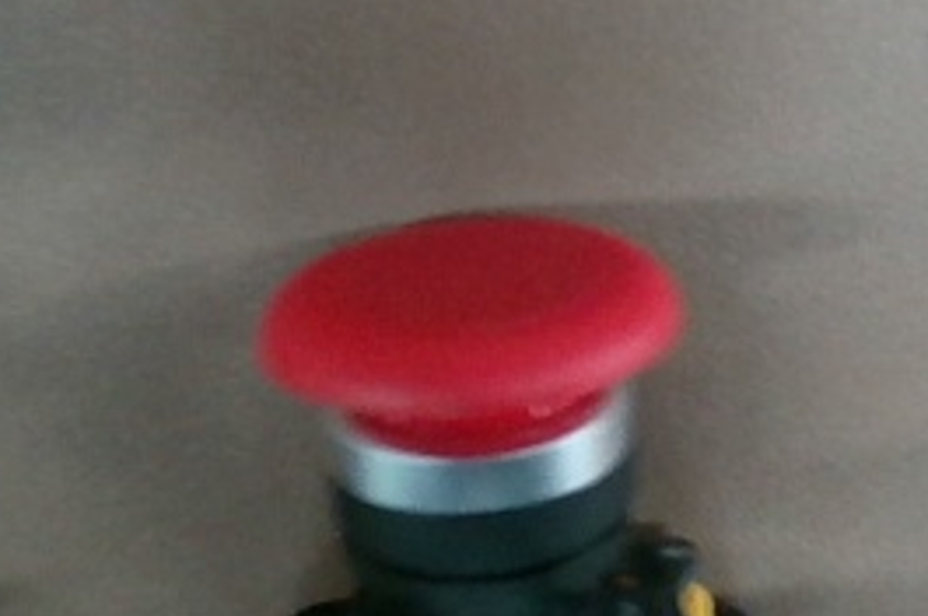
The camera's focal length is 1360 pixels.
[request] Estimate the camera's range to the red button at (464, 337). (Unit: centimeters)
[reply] The camera is 12.3cm from the red button at (464, 337).
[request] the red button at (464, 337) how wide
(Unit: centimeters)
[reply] Looks like 4.0cm.
